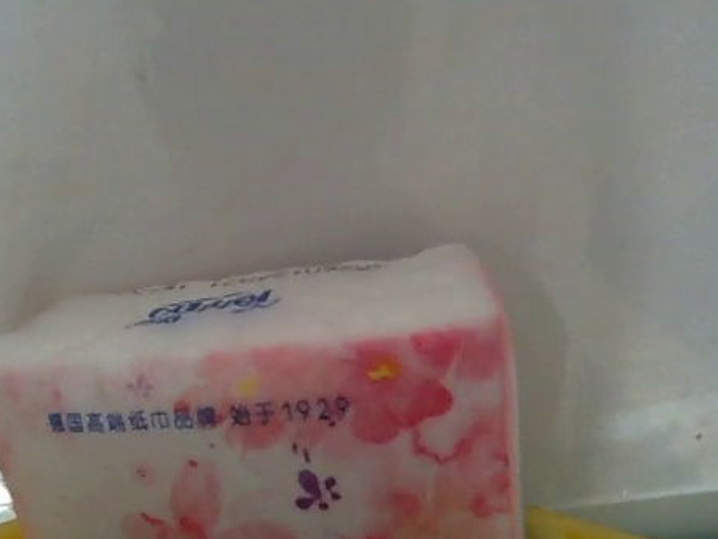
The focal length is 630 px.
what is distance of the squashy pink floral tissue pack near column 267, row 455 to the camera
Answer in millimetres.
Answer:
55 millimetres.
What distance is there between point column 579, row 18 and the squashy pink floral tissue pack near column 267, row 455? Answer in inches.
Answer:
2.4 inches.
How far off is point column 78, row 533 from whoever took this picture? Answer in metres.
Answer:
0.057 metres.
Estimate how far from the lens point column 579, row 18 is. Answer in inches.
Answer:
3.0 inches.
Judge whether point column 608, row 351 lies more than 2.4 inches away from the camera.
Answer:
Yes.
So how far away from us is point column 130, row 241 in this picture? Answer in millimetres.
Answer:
78 millimetres.
